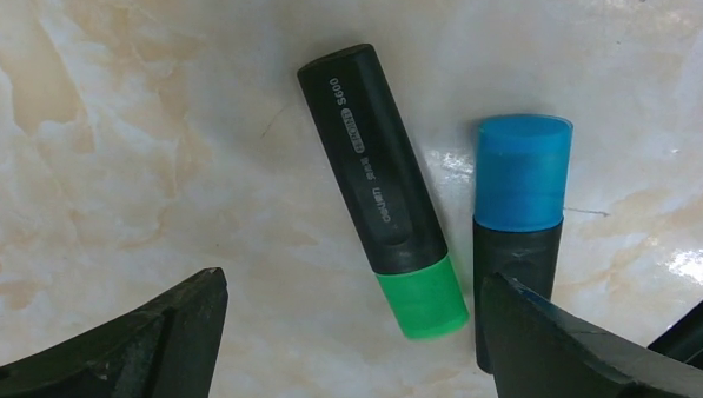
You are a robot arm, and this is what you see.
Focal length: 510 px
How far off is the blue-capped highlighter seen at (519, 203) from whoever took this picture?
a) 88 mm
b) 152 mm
b
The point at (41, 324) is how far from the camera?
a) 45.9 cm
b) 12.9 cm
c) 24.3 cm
c
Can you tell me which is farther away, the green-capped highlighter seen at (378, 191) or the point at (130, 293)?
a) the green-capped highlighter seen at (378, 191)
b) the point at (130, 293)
b
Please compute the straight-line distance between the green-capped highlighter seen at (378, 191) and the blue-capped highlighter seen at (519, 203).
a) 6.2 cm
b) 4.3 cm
b
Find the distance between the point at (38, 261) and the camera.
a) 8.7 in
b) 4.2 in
a
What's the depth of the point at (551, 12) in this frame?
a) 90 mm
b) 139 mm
b
